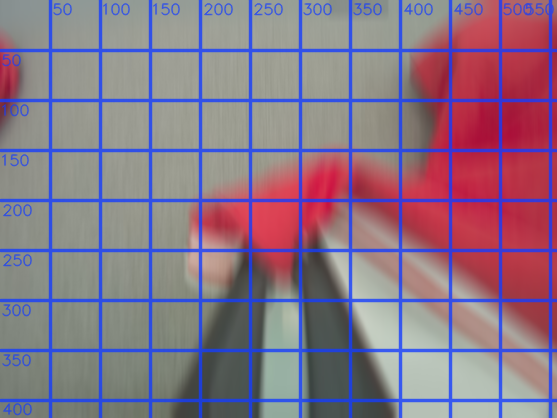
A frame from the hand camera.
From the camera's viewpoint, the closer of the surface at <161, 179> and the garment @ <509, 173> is the garment @ <509, 173>.
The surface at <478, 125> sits 13.4 cm from the camera.
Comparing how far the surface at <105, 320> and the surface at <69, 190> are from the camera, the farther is the surface at <69, 190>.
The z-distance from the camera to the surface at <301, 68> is 19.4 cm.
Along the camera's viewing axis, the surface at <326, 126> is 16.9 cm out.
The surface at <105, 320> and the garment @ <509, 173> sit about 17.7 cm from each other.
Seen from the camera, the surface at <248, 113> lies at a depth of 17.4 cm.
